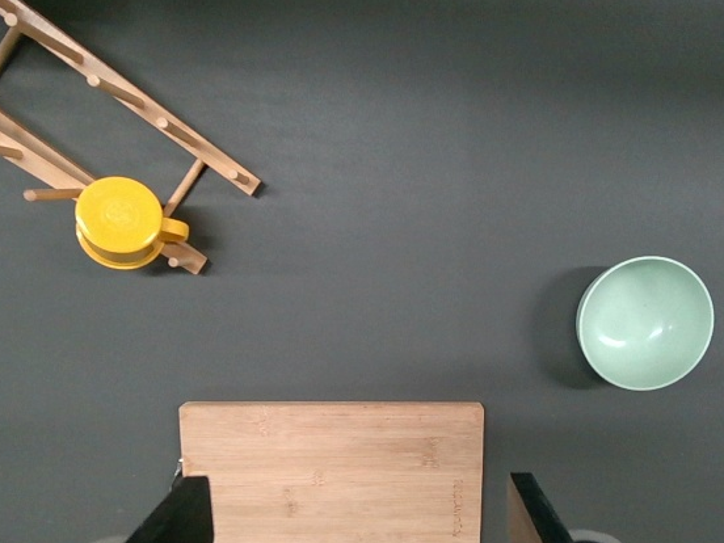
<question>Compute the x-y correction (gripper frame, no approach) needed to point the gripper at the yellow cup. Roughly is fine. Reply in plain English.</question>
<answer>22 centimetres to the left and 11 centimetres up, then it's aligned.</answer>
<question>What's the distance to the cutting board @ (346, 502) from the camera position? Roughly is fine. Reply in plain English.</question>
<answer>It's about 57 centimetres away.</answer>
<question>Left or right of the claw is the cutting board? Reply in plain English.</question>
<answer>left</answer>
<question>How far should I advance the hand so its fingertips are level with the yellow cup? Roughly is fine. Reply in plain English.</question>
<answer>Looks like 28 centimetres.</answer>
